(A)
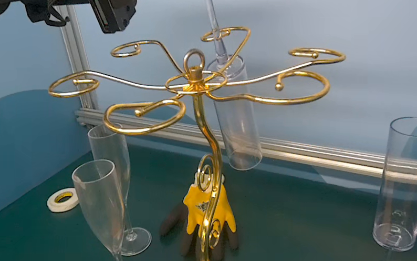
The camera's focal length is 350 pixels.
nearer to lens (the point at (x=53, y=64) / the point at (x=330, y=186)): the point at (x=330, y=186)
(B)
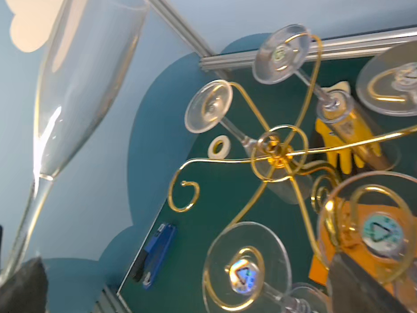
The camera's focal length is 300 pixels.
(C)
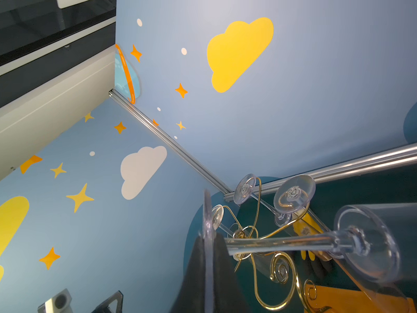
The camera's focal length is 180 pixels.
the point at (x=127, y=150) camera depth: 90 centimeters
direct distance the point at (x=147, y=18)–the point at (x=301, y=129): 60 centimeters
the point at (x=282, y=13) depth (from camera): 38 centimeters
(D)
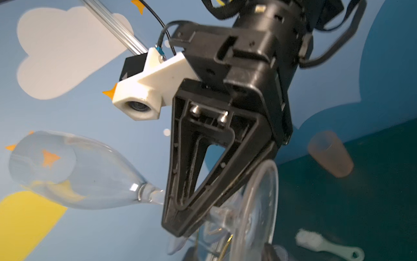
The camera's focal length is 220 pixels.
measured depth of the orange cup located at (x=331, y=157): 56 centimeters
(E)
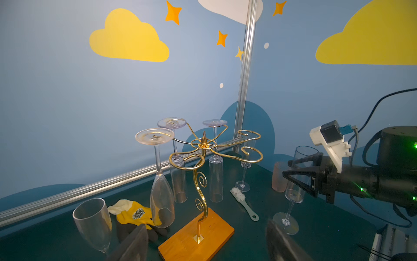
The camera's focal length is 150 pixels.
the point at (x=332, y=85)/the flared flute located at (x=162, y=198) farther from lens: the point at (x=332, y=85)
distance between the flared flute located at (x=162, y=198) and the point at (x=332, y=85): 73 centimeters
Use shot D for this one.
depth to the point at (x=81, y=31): 72 centimeters
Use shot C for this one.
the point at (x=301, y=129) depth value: 57 centimeters
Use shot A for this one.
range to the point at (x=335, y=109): 68 centimeters
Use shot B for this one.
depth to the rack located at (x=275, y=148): 29 centimeters
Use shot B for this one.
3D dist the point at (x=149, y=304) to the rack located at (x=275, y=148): 62 centimeters
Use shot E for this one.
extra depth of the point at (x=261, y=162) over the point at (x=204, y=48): 25 centimeters
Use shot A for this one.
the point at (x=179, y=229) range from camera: 64 centimeters
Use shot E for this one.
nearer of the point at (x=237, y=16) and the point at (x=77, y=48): the point at (x=77, y=48)
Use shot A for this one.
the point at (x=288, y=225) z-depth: 63 centimeters
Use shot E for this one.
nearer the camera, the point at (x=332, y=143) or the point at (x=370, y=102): the point at (x=332, y=143)
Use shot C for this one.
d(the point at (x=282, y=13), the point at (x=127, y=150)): 83 centimeters
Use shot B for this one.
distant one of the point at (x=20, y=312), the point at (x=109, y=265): the point at (x=109, y=265)
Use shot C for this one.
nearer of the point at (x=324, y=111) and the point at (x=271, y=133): the point at (x=324, y=111)
